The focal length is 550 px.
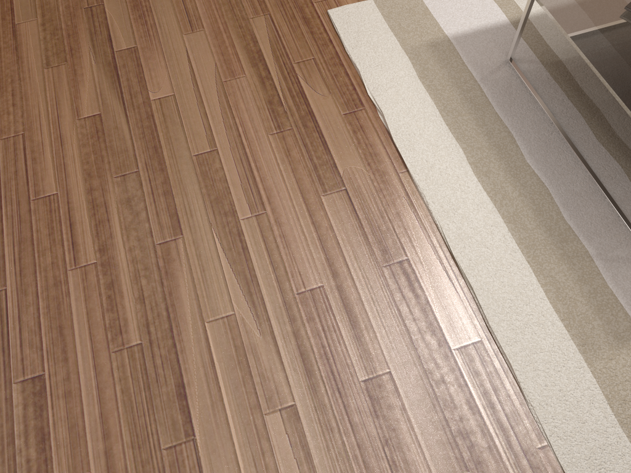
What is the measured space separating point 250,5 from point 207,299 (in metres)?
1.23

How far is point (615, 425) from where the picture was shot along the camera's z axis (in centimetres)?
133

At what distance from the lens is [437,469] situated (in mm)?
1294

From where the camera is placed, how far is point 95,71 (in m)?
1.97

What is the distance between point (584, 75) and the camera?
6.18 feet

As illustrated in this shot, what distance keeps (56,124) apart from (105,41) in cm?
41

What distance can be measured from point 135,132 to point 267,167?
18.6 inches

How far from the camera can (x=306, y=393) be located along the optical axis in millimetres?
1388

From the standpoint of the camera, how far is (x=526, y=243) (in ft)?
5.14

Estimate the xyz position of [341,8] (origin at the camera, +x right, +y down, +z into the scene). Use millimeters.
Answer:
(100, -867, 2080)

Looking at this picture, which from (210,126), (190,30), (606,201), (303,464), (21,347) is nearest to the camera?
(303,464)

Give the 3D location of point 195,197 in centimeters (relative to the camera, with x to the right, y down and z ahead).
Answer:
(-37, -12, 169)

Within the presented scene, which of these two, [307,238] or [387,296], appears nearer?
[387,296]

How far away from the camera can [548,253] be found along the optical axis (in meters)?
1.55

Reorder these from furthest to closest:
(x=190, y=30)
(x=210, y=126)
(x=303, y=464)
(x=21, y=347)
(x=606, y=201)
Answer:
(x=190, y=30) → (x=210, y=126) → (x=606, y=201) → (x=21, y=347) → (x=303, y=464)

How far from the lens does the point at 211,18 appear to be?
2.09 metres

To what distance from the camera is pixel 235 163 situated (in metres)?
1.75

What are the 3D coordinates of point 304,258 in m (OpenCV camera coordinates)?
(-0.03, 0.06, 1.58)

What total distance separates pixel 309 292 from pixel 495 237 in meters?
0.56

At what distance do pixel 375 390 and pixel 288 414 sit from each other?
0.75 feet

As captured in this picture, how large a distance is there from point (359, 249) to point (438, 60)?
0.81 m

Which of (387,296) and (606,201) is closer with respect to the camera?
(387,296)

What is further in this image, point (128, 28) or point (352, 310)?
point (128, 28)
